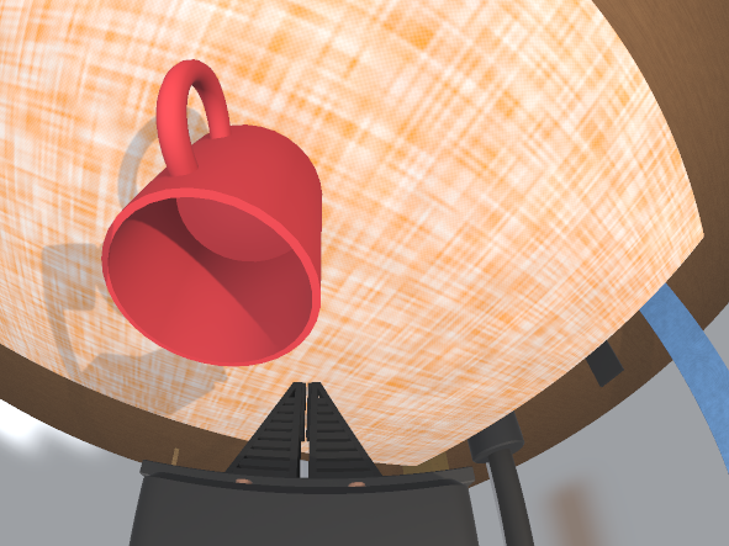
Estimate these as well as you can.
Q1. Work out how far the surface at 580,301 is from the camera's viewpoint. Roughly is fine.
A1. 10 inches

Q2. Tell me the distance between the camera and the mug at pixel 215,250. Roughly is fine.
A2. 7 inches

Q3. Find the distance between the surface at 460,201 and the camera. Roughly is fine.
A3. 7 inches

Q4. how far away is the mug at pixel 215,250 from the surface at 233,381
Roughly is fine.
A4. 6 inches

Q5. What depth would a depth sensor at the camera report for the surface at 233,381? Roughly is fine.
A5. 11 inches

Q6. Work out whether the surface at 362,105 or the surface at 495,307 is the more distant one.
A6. the surface at 495,307

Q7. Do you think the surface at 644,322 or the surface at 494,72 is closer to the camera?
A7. the surface at 494,72

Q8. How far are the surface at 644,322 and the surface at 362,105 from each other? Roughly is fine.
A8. 114 inches

